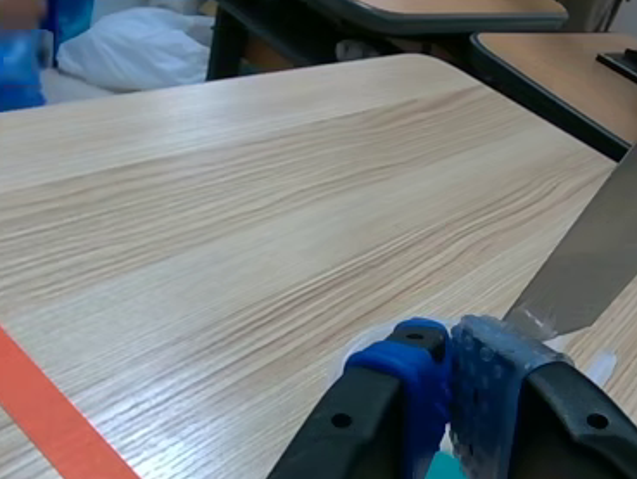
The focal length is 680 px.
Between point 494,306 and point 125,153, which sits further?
point 125,153

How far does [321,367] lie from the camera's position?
0.315 meters

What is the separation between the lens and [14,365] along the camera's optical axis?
0.911ft

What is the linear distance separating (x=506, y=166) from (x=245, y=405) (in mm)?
343

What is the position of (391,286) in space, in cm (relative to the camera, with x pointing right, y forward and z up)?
(4.1, 37.9, -2.6)

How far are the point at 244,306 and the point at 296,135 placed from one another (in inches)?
7.61

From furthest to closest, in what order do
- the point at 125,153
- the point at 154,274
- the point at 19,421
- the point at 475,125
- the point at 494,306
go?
the point at 475,125 → the point at 125,153 → the point at 494,306 → the point at 154,274 → the point at 19,421

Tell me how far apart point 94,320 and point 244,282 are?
77 mm

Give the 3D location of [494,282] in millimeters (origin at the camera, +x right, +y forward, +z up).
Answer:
(107, 406, -26)

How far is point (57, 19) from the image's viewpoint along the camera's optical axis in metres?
1.957

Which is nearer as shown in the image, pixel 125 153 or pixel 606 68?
pixel 125 153

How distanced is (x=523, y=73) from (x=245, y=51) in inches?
31.92

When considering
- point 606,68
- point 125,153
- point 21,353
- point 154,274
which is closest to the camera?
point 21,353

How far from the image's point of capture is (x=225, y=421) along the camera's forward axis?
0.278 metres

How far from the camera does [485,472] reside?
10.2cm

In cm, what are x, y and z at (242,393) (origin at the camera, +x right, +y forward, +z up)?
(-3.2, 29.2, -6.6)

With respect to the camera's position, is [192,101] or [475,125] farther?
[475,125]

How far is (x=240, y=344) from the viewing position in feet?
1.034

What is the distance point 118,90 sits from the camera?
198.2 centimetres

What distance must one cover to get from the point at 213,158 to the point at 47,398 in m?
0.213

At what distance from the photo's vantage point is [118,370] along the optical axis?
287mm

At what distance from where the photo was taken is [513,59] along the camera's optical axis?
2.536 ft

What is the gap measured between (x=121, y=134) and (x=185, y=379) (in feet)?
0.669
